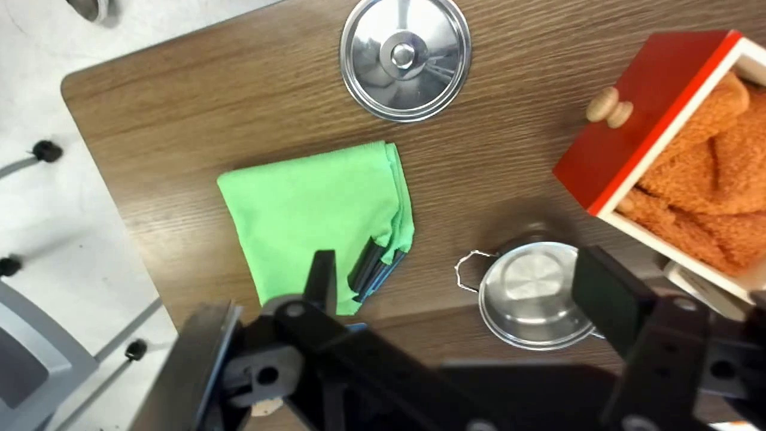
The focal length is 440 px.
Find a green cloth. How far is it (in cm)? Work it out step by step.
Location: (323, 201)
Edges: (244, 252), (412, 218)
Span in pixels = sqrt((412 - 244)^2 + (252 - 218)^2) = 171 px
Real span ≈ 15.7 cm
Distance from the camera = focal length * real span / span in pixels = 440 * 15.7 / 171 = 40.4 cm
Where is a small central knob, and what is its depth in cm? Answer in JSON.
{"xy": [403, 52], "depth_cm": 32.9}
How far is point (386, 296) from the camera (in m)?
0.41
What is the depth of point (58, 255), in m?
1.35
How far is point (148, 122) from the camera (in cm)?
37.8
